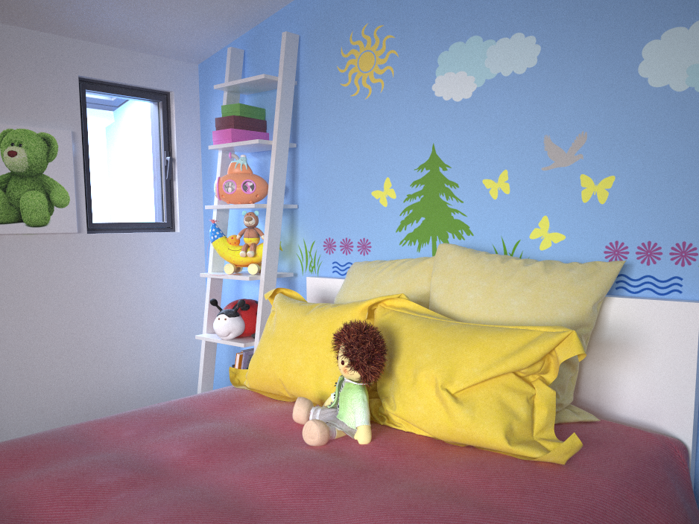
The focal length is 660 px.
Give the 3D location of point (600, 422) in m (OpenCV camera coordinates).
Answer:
(0.73, 0.47, 1.90)

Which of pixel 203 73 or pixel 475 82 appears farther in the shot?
pixel 203 73

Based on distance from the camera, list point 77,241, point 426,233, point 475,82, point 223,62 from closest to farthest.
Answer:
point 475,82, point 426,233, point 77,241, point 223,62

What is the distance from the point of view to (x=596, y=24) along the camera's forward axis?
2119 mm

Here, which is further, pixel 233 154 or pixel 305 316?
pixel 233 154

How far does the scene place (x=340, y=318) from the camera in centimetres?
204

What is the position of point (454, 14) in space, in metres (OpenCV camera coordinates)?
(0.38, -0.89, 2.44)

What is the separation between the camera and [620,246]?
2094 millimetres

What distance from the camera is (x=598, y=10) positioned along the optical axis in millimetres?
2115

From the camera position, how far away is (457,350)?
1.71m

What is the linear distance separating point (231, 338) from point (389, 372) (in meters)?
1.16

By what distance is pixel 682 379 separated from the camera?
1.91 meters

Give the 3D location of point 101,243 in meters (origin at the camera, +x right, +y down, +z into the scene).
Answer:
(-1.14, -0.08, 3.02)

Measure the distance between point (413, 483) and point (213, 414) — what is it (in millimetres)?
789

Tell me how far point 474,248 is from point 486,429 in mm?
952

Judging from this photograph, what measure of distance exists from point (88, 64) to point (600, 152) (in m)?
2.18

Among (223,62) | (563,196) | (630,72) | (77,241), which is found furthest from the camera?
(223,62)

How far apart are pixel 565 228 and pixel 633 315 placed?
370mm

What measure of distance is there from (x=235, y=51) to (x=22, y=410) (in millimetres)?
1859

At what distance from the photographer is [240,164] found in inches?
116

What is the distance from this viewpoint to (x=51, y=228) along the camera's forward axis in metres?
2.82

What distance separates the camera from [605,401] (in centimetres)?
206

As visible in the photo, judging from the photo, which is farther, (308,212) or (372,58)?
(308,212)
